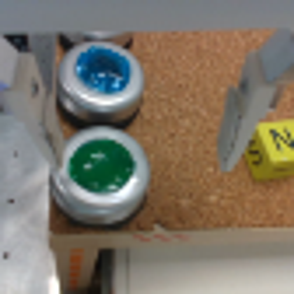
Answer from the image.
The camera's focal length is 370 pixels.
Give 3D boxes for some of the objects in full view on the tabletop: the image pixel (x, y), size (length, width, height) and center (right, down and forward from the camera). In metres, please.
1. silver button with green top: [103, 176], [0.065, 0.061, 0.042], [-0.031, 0.023, 0.261] m
2. silver button with blue top: [103, 82], [0.063, 0.061, 0.046], [-0.037, -0.046, 0.297] m

